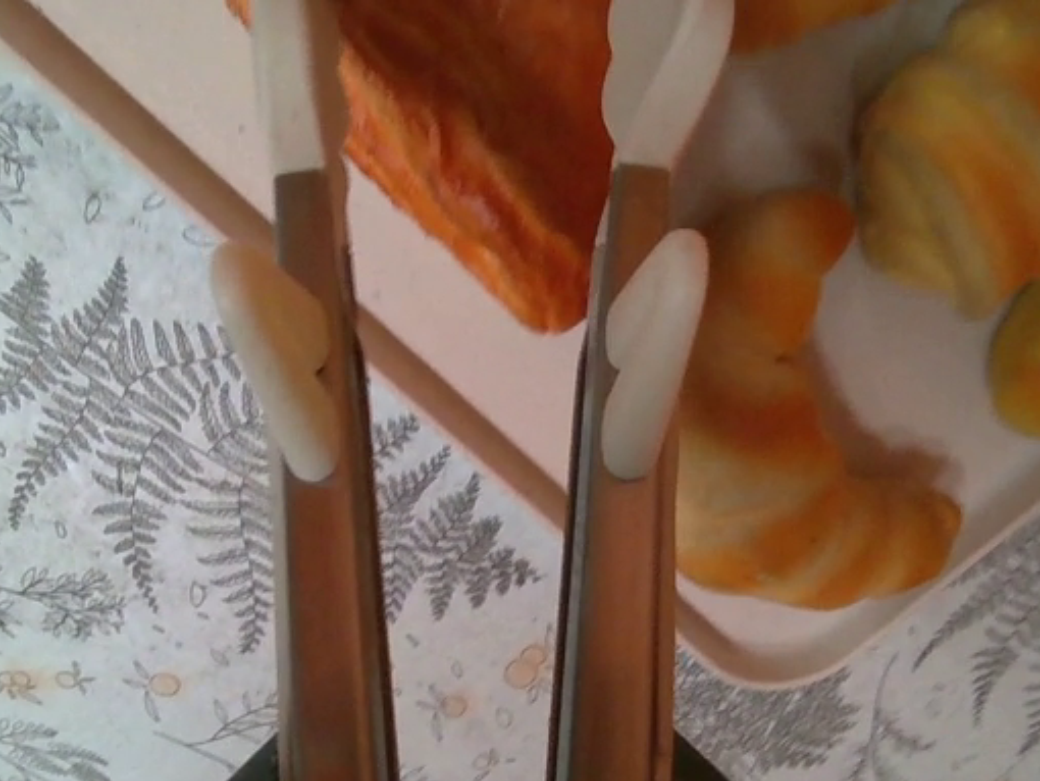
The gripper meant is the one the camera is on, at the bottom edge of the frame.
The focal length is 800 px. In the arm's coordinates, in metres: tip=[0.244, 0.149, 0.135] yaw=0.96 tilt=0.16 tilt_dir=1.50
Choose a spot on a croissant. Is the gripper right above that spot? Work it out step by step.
Croissant: pixel (777, 492)
Spot straight below the gripper: (400, 441)
Error right in the image ≈ 0.083 m
Error up in the image ≈ -0.004 m
Image right, in the arm's axes = (cos(yaw), sin(yaw)) = (cos(0.96), sin(0.96)) = (0.574, 0.819)
Image up, in the arm's axes = (-sin(yaw), cos(yaw)) = (-0.819, 0.574)
Move = error right × image right + error up × image up = 0.083 × (0.574, 0.819) + (-0.004) × (-0.819, 0.574) = (0.051, 0.066) m
New position = tip + move = (0.244, 0.149) + (0.051, 0.066) = (0.295, 0.215) m
Distance to move = √(0.051² + 0.066²) = 0.083 m
Lined up (within 0.02 m)? 0.083 ≥ 0.02, so no
